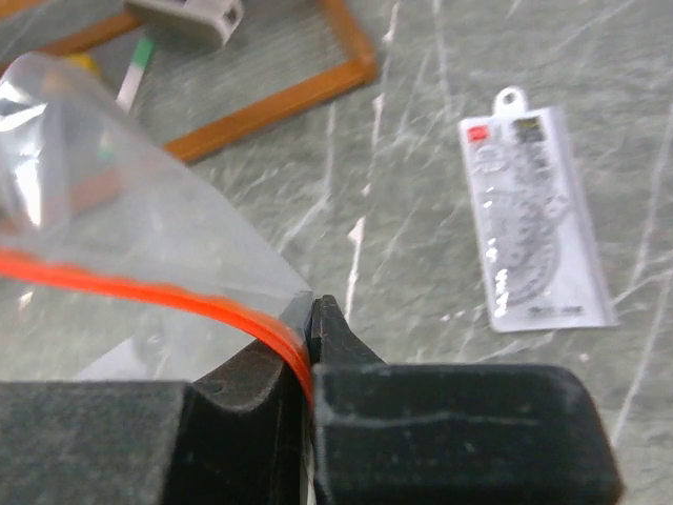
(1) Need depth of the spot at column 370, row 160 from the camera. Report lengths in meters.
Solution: 0.373 m
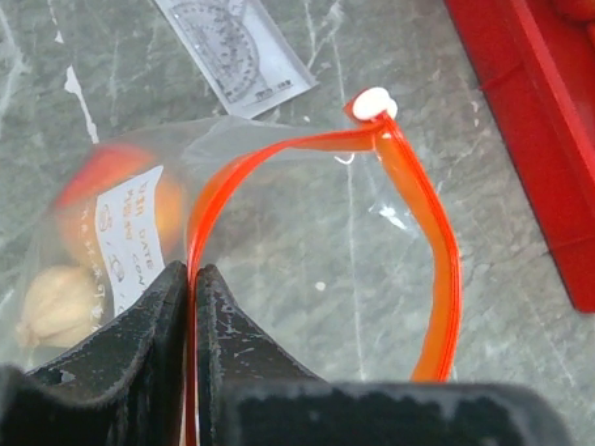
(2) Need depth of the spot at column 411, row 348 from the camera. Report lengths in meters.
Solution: 0.430 m
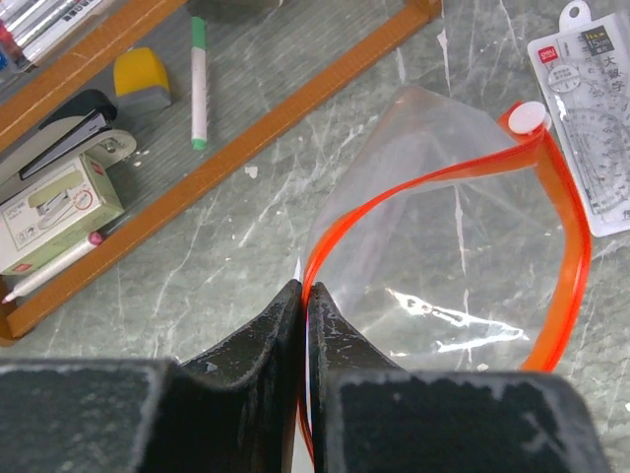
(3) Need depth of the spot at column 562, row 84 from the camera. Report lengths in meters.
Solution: 0.348 m
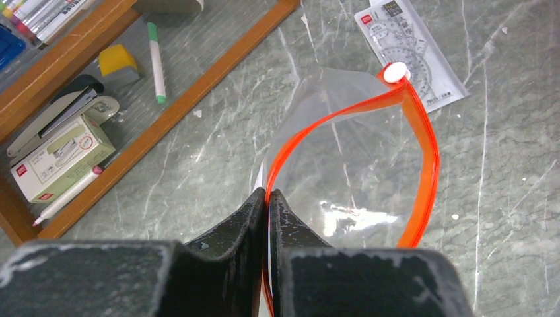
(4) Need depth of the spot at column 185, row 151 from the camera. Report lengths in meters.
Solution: 0.396 m
